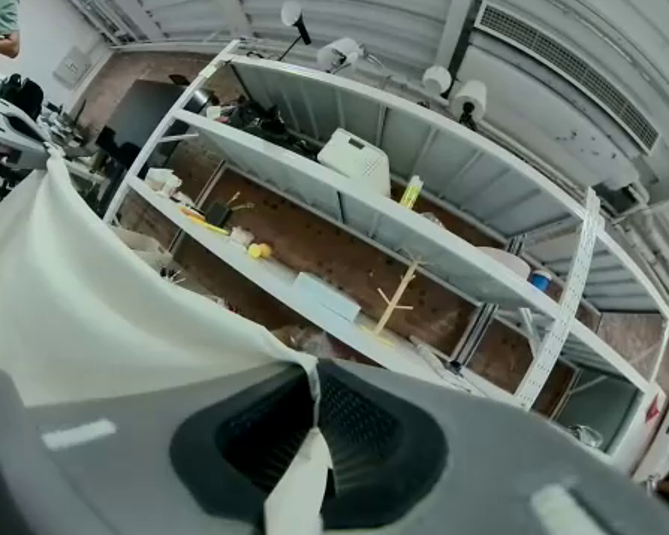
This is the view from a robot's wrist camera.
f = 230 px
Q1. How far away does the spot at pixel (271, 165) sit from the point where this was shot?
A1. 92.1 cm

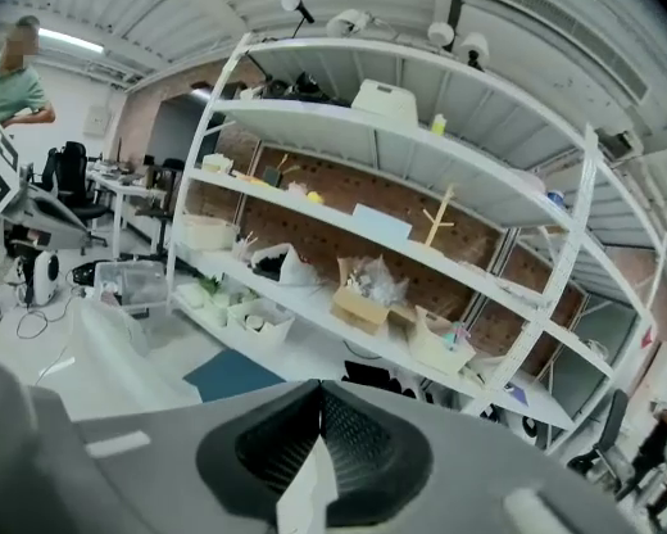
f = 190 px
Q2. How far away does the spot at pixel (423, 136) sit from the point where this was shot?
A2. 62.8 cm

